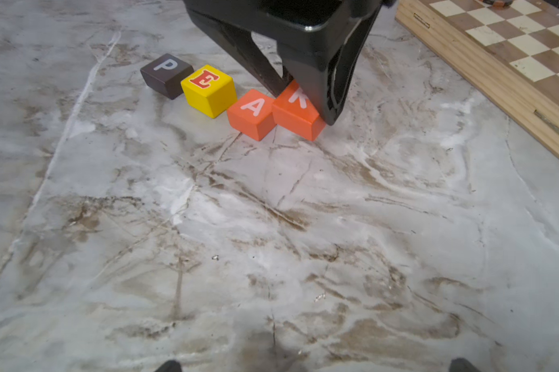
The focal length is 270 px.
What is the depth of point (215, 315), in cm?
14.3
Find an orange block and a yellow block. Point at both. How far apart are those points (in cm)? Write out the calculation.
Orange block: at (296, 116), depth ~ 16.3 cm
Yellow block: at (207, 86), depth ~ 20.7 cm
Offset across the image ~ 8.0 cm
Depth offset = 20.7 - 16.3 = 4.4 cm
Straight-line distance = sqrt(offset across the image**2 + depth offset**2) = sqrt(8.0**2 + 4.4**2) = 9.1 cm
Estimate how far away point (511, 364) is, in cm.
13.7
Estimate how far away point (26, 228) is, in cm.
16.4
